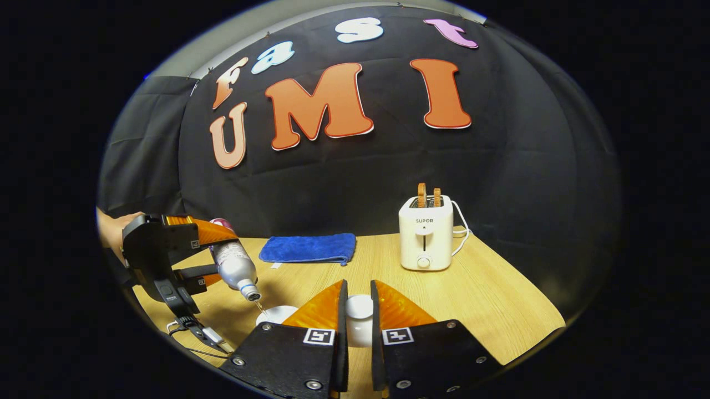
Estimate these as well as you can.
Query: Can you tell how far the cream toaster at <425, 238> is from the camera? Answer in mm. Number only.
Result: 329
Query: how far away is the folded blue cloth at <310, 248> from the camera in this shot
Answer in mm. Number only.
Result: 539
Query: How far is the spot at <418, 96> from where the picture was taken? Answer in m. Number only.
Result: 0.402
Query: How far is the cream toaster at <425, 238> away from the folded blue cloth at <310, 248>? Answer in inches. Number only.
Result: 14.3
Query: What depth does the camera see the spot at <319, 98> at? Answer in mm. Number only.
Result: 456
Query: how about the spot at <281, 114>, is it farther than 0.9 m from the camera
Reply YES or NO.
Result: NO.
